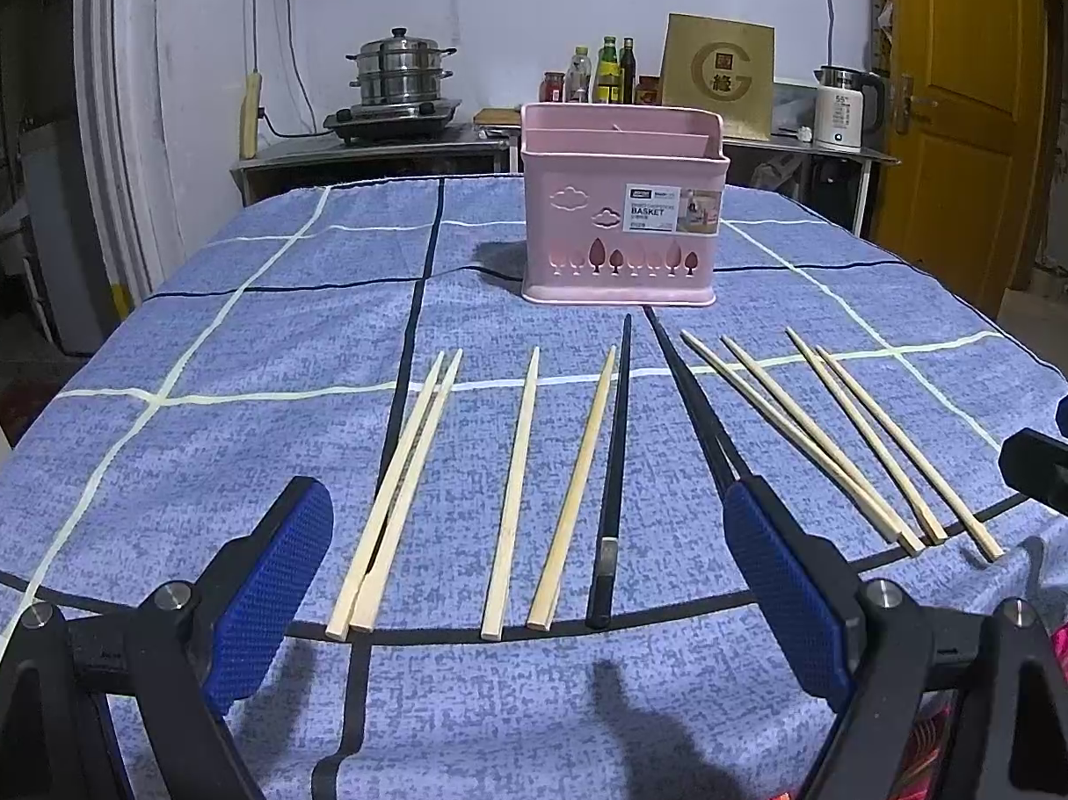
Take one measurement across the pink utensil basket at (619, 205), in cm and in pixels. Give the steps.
True size ≈ 14.1 cm
Edges: (524, 204), (723, 205)
Size in the image = sqrt((723 - 524)^2 + (205 - 204)^2) = 199 px
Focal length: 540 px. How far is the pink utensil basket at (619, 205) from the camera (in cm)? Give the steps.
Depth = focal length * true size / size in the image = 540 * 14.1 / 199 = 38.3 cm
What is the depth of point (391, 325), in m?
0.355
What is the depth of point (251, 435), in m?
0.252
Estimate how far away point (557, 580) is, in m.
0.182
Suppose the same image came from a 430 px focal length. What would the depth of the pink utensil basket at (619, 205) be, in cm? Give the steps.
Depth = focal length * true size / size in the image = 430 * 14.1 / 199 = 30.5 cm
